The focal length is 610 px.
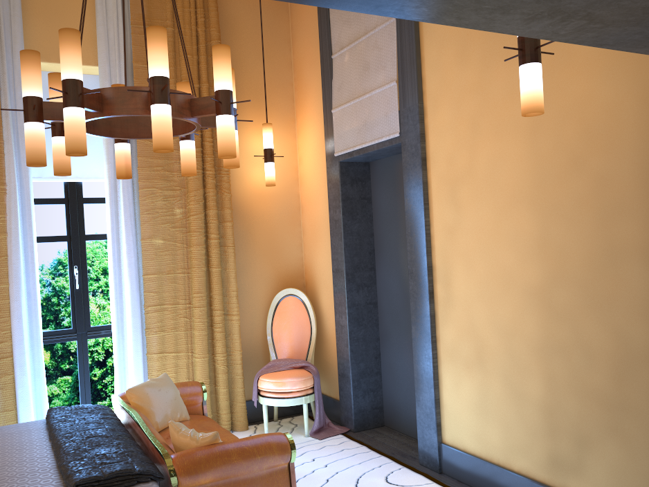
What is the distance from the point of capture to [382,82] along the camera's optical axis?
4.25 m

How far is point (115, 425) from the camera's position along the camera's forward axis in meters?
3.32

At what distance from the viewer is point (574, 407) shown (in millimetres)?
3003

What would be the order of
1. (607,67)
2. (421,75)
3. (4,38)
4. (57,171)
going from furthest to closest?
1. (4,38)
2. (421,75)
3. (57,171)
4. (607,67)

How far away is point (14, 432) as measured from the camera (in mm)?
3418

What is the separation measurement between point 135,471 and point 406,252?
8.61ft

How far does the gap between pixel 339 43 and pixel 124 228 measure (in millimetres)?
2196

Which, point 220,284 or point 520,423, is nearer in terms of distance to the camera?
point 520,423

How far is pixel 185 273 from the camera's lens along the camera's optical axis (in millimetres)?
4947

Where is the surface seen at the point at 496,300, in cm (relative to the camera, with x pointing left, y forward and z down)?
(-96, 345, 32)

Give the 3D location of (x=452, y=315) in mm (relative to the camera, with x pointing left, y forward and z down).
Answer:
(-792, 3786, 442)

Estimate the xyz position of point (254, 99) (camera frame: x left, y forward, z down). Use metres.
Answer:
(0.62, 5.42, -1.27)

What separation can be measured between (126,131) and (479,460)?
275cm

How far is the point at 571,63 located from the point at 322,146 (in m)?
2.55

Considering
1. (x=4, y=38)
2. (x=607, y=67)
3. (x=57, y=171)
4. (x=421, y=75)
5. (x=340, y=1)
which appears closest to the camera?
(x=340, y=1)

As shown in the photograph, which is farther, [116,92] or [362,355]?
[362,355]

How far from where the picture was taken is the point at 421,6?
160 centimetres

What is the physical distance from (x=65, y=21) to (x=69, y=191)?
1303mm

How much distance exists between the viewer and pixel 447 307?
3.83 m

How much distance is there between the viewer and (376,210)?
16.3ft

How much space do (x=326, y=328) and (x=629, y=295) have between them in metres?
2.93

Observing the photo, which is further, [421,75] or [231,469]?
[421,75]

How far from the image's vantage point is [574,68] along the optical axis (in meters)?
2.91
